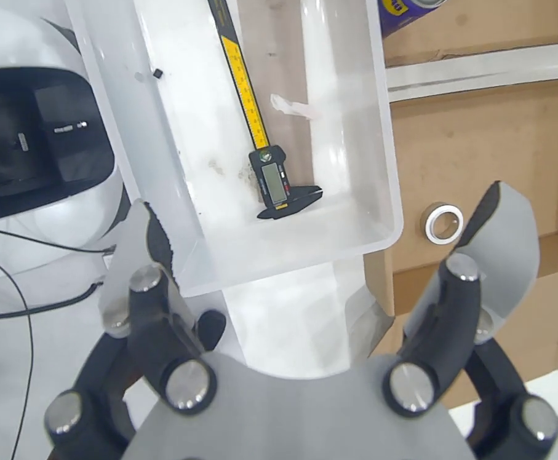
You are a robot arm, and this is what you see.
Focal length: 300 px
| 3D dist the yellow-and-black digital caliper located at (244, 77) to the surface at (35, 446) (inches) | 72 |
| Euclidean the flat brown plate located at (282, 55)–the surface at (10, 212) (inches) | 28 |
| distance from camera to the flat brown plate located at (282, 55) (inches) | 10 |
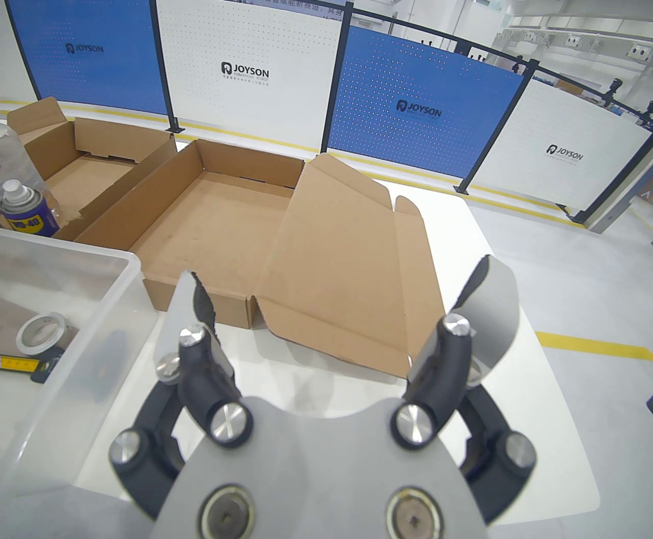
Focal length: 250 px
| 3D dist the surface at (461, 47) to the surface at (574, 174) (inches) | 65 |
| Euclidean the surface at (186, 176)–the surface at (150, 69) (inches) | 100 |
| distance from camera to the surface at (186, 176) (inches) | 17 |
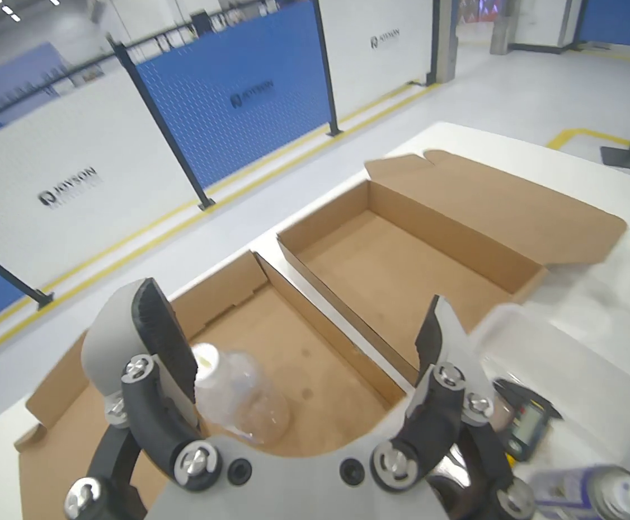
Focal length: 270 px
| 3D dist the surface at (520, 64) to the surface at (297, 366) (inches) | 170 |
| Euclidean the surface at (300, 171)–the surface at (415, 179) (inches) | 77 |
| distance from camera to the surface at (520, 64) (inches) | 123 |
